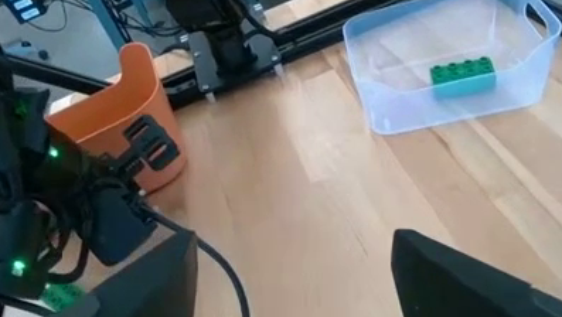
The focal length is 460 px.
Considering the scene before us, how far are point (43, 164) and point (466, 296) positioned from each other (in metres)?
0.311

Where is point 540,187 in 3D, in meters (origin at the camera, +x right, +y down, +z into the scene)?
(0.228, 0.026, 0.416)

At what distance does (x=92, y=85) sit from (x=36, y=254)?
36.8 cm

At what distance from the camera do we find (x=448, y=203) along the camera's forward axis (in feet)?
1.408

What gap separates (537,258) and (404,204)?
117 millimetres

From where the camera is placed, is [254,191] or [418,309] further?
[254,191]

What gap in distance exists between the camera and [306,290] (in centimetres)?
40.3

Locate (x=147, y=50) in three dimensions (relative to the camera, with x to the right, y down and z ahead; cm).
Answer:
(-16.8, -13.6, 56.9)

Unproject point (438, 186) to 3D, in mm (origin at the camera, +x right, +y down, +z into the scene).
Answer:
(149, 27, 446)

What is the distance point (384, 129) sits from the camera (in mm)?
508

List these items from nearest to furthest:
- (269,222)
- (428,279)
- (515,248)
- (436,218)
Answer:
(428,279) < (515,248) < (436,218) < (269,222)

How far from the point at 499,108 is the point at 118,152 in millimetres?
400

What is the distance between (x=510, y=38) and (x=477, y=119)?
125mm

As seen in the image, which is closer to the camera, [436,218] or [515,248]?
[515,248]

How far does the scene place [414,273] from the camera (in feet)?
0.311

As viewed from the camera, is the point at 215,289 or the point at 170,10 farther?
the point at 170,10

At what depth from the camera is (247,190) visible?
0.513 m

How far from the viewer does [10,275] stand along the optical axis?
0.275m

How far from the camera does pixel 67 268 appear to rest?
0.505 metres

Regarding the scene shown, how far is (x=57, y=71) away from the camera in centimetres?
59.4

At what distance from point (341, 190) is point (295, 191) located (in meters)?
0.050

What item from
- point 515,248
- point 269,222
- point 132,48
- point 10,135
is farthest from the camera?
point 132,48

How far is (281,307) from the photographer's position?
397 mm
